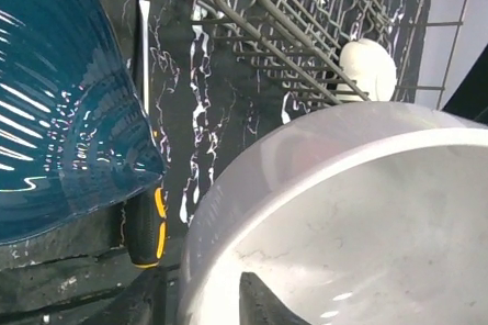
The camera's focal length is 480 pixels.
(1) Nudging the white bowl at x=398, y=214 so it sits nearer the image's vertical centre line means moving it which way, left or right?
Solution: left
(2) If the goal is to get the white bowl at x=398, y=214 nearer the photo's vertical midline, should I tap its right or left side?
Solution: right
